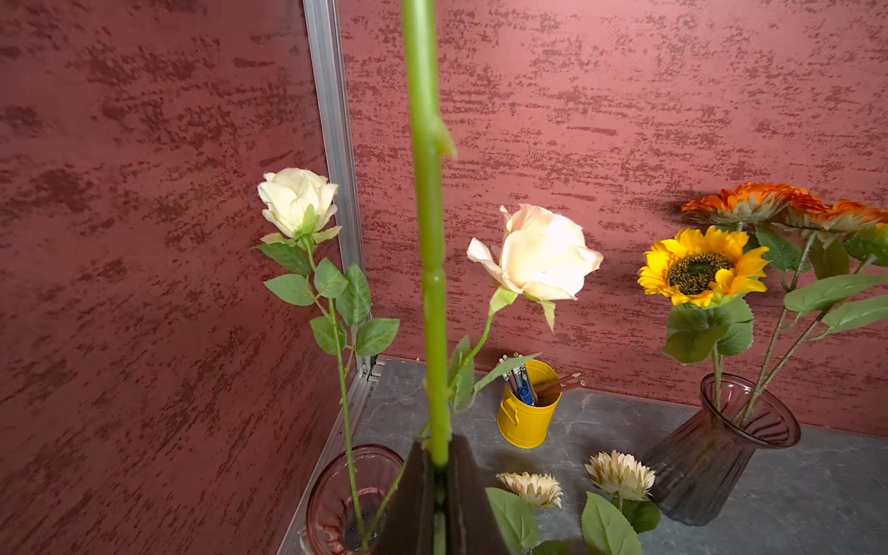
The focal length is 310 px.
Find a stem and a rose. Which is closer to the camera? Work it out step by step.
Stem: pixel (359, 511), depth ≈ 31.3 cm
Rose: pixel (547, 261), depth ≈ 20.1 cm
Depths: 20.1 < 31.3
Answer: rose
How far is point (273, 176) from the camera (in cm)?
28.7
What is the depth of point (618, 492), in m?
0.472
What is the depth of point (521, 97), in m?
0.412
